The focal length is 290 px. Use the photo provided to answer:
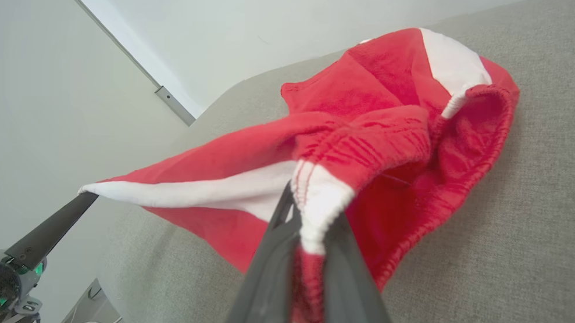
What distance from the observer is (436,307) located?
0.132 m

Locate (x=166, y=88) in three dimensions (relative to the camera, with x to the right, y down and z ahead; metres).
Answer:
(-0.469, -0.288, 1.160)

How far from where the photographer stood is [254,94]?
0.471 meters

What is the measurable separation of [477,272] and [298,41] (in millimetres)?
626

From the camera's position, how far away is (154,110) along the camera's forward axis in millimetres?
1145

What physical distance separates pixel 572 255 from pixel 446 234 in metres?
0.054

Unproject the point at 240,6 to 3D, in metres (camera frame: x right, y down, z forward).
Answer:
(-0.110, -0.367, 0.675)

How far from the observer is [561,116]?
0.145m

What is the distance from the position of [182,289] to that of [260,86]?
33.0 cm

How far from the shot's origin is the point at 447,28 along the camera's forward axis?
0.945 ft

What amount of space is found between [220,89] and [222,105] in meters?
0.492

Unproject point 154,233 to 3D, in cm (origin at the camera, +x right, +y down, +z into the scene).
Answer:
(-16.5, 9.0, 37.5)

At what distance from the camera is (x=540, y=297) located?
0.356 ft

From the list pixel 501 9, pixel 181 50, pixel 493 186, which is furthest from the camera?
pixel 181 50

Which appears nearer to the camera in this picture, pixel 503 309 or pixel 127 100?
pixel 503 309

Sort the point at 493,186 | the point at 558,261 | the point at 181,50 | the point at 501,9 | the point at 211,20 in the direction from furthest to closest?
the point at 181,50 > the point at 211,20 > the point at 501,9 > the point at 493,186 > the point at 558,261

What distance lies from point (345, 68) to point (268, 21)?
0.484 meters

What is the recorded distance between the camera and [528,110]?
0.160m

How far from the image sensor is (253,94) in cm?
47.5

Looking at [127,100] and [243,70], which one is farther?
[127,100]

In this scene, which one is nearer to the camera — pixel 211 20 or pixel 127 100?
pixel 211 20

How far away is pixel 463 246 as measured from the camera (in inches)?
5.49

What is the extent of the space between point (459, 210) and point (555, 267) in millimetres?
49
